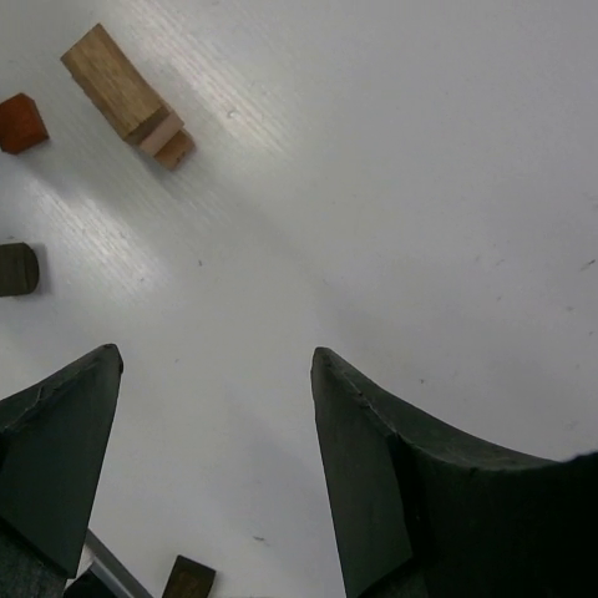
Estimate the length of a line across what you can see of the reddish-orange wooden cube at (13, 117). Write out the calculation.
Physical span ≈ 3.3 cm
Edges: (5, 100), (29, 147)
Span in the image = √((29 − 5)² + (147 − 100)²) = 53 px
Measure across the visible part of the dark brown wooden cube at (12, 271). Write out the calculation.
Physical span ≈ 3.3 cm
Edges: (9, 245), (15, 294)
Span in the image = √((15 − 9)² + (294 − 245)²) = 49 px
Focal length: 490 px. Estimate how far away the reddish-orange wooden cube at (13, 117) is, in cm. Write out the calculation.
Depth = focal length × physical span / span in the image = 490 × 3.3 / 53 = 30.5 cm
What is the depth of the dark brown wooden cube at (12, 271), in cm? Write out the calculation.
Depth = focal length × physical span / span in the image = 490 × 3.3 / 49 = 33.0 cm
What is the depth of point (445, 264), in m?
0.308
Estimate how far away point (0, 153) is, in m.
0.338
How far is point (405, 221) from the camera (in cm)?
30.8
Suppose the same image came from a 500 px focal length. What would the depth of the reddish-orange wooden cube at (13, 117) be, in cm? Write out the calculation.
Depth = focal length × physical span / span in the image = 500 × 3.3 / 53 = 31.1 cm
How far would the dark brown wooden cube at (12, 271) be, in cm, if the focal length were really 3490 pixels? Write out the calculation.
Depth = focal length × physical span / span in the image = 3490 × 3.3 / 49 = 235.0 cm
